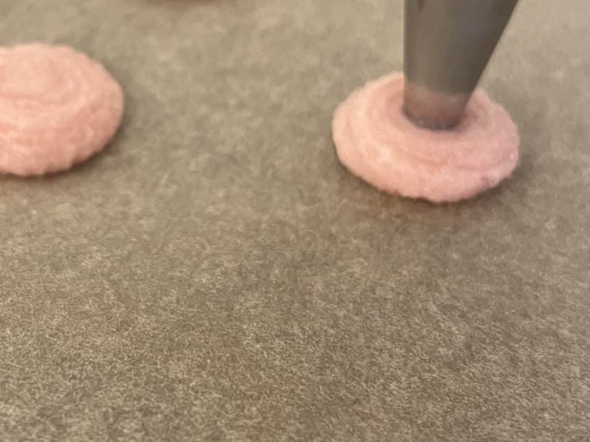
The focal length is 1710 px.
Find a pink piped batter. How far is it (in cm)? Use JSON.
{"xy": [422, 149], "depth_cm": 28.3}
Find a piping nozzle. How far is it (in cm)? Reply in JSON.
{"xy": [444, 3], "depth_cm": 24.6}
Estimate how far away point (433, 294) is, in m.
0.268
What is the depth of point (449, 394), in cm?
25.3
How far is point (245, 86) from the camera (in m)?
0.315
